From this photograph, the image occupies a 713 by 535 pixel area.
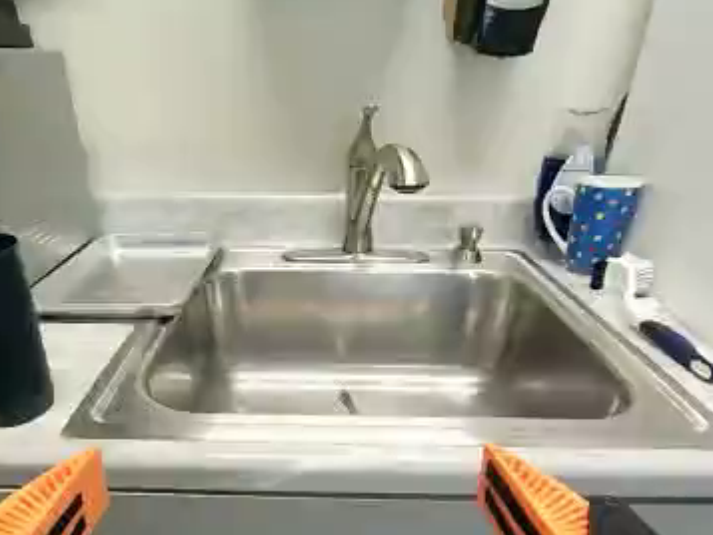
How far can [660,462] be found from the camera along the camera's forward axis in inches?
16.83

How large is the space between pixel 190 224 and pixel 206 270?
0.184 metres

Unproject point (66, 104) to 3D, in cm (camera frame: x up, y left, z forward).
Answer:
(26.2, 46.7, 75.9)

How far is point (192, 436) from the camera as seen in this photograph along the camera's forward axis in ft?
1.319

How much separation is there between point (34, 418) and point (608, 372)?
0.624 meters

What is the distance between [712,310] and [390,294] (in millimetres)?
423

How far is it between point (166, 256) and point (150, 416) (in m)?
0.461

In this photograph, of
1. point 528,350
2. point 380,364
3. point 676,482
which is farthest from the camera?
point 380,364

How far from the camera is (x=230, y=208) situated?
903 mm

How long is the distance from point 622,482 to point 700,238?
0.392 meters

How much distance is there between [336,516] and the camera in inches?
15.98

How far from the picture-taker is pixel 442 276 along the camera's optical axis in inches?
33.04

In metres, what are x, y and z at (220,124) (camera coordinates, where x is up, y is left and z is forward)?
(0.252, 0.247, 0.879)

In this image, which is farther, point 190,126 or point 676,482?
point 190,126

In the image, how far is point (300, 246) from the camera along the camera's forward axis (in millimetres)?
917

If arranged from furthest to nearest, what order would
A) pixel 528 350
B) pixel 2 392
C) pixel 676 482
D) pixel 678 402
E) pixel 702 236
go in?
1. pixel 528 350
2. pixel 702 236
3. pixel 678 402
4. pixel 676 482
5. pixel 2 392

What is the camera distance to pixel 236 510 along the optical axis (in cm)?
39.4

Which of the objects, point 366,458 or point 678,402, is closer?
point 366,458

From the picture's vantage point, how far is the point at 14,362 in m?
0.390

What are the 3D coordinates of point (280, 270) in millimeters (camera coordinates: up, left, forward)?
(-6, 131, 814)

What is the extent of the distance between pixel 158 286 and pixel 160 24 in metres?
0.437

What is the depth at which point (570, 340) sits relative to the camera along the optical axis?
67.0 centimetres

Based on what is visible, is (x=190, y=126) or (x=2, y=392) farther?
(x=190, y=126)
